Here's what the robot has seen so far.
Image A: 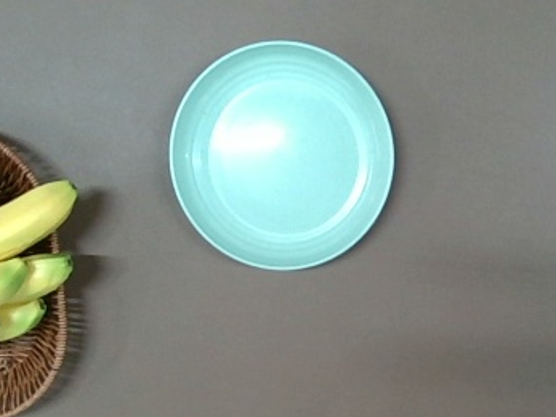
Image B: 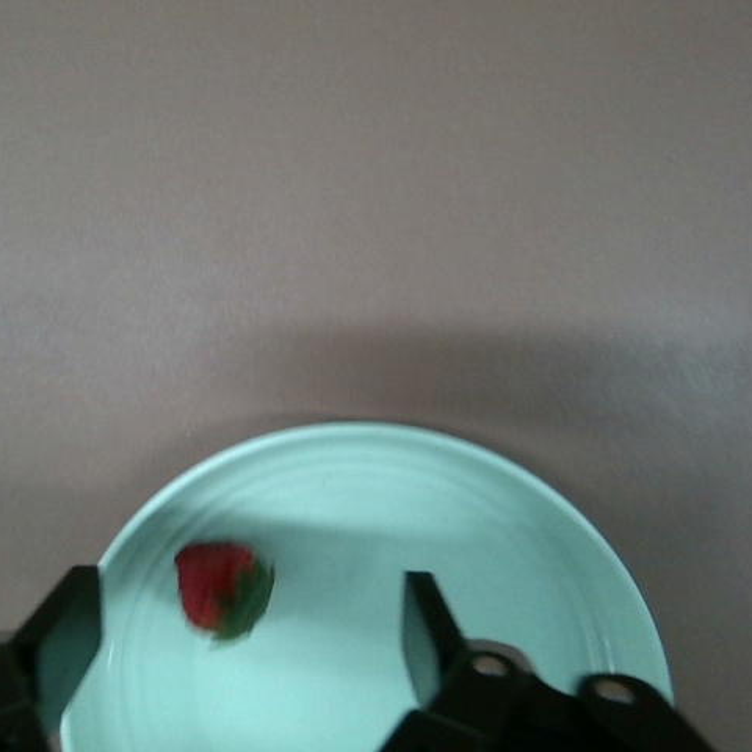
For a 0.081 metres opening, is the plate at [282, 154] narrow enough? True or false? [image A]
False
